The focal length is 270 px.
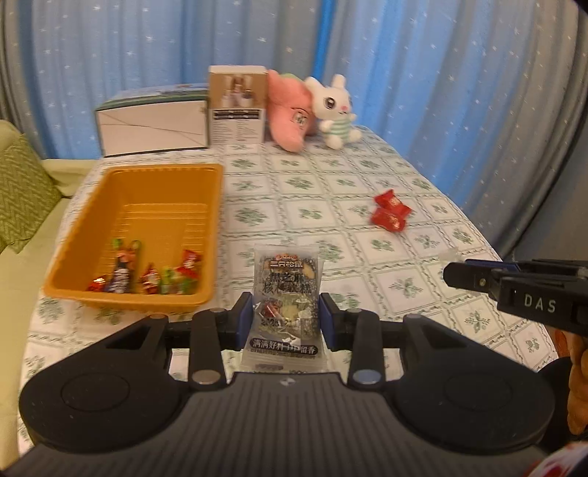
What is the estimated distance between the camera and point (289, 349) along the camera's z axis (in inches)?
5.15

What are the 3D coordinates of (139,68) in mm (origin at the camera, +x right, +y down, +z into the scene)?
(-516, -572, 731)

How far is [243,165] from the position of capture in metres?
0.565

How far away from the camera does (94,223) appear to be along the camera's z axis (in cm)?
33.5

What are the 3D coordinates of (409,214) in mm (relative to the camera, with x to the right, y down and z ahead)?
(244, -35, 507)

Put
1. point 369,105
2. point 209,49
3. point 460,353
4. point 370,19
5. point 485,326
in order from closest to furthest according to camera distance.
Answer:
1. point 460,353
2. point 485,326
3. point 370,19
4. point 209,49
5. point 369,105

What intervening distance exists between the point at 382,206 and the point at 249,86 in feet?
1.287

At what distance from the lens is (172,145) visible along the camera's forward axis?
0.582 m

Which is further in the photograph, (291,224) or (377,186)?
(377,186)

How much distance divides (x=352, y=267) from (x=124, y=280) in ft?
1.028

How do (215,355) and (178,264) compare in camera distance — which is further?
(178,264)

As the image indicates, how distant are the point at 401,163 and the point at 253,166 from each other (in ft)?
1.265

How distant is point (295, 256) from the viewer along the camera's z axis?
0.165 metres

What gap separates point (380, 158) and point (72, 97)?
121.9cm

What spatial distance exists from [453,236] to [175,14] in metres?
1.013

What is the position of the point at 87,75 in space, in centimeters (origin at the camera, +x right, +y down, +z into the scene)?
(-78.9, -61.9, 73.2)

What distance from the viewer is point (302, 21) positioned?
0.613 m

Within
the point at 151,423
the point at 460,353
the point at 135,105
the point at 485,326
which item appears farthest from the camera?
the point at 135,105

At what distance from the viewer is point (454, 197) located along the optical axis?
113.1 cm

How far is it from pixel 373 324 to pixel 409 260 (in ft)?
1.182

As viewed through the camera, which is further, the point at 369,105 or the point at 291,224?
the point at 369,105

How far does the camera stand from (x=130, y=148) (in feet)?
1.820

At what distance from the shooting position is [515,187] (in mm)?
909
